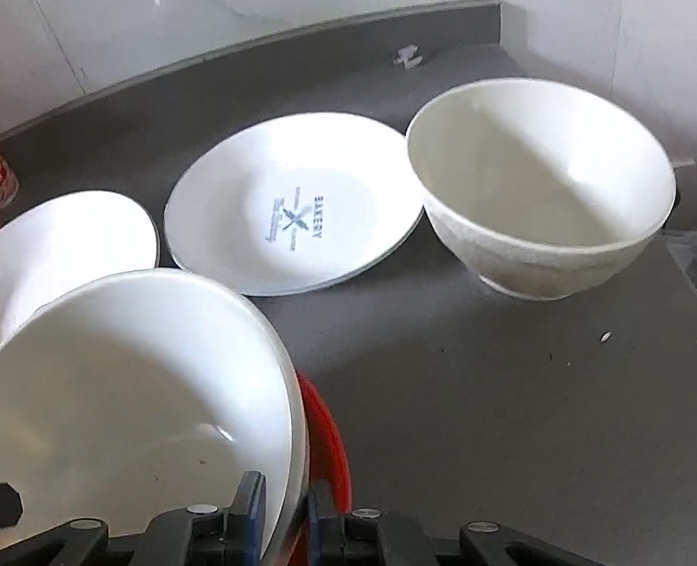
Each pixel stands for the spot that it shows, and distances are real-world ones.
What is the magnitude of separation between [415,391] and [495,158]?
165mm

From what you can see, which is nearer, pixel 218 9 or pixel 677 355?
pixel 677 355

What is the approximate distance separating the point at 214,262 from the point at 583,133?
0.253 meters

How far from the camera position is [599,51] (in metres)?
0.545

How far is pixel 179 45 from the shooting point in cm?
46.3

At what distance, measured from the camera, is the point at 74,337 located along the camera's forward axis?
0.600ft

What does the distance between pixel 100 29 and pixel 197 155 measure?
6.48 inches

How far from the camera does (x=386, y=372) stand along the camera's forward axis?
0.952 feet

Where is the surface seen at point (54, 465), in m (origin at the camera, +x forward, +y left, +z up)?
(0.178, 0.114, -0.069)

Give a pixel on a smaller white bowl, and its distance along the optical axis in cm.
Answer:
(538, 197), 35.2 cm

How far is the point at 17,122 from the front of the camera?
468mm

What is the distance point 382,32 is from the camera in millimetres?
481

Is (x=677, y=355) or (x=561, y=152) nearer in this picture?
(x=677, y=355)

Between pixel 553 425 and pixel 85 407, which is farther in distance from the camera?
pixel 553 425

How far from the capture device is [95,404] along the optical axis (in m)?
0.190

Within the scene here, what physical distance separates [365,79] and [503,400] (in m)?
0.336

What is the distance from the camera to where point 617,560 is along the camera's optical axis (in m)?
0.208

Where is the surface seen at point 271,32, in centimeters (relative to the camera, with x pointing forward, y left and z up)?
(47.6, 6.7, 24.2)
